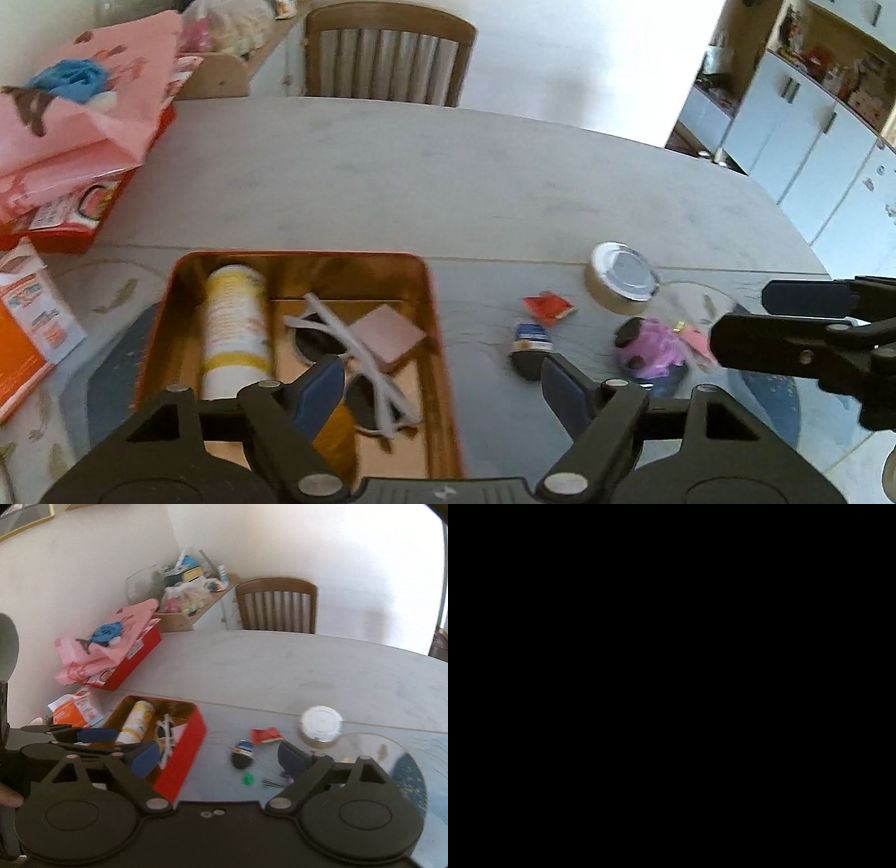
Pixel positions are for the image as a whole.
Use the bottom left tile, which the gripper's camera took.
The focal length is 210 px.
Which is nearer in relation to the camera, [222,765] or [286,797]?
[286,797]

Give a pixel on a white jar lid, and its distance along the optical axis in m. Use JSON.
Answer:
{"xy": [322, 725], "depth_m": 0.312}

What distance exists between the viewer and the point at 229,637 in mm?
626

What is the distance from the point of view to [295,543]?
0.823m

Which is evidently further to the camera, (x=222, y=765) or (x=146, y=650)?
(x=146, y=650)

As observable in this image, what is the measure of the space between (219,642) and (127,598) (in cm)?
46.9

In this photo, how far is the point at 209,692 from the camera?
0.467 metres

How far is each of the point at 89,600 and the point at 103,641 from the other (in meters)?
0.310

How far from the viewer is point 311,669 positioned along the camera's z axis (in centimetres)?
44.8

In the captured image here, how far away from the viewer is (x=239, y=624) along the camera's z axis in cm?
116.6

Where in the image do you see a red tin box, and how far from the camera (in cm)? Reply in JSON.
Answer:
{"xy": [185, 756], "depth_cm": 32.0}

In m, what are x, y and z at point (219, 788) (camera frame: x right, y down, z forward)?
(-0.002, 0.145, 0.302)

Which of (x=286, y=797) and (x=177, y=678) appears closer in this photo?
(x=286, y=797)

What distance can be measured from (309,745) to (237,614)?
97.7 centimetres

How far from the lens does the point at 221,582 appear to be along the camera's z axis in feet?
3.129

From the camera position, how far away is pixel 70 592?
0.529 meters

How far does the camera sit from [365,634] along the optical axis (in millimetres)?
1003

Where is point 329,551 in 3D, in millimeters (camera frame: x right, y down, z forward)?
(566, -744, 780)

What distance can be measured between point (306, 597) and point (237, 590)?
378 mm
